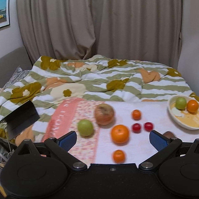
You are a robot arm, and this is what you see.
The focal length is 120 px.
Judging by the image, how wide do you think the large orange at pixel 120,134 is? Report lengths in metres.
0.055 metres

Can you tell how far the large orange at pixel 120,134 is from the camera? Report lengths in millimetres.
324 millimetres

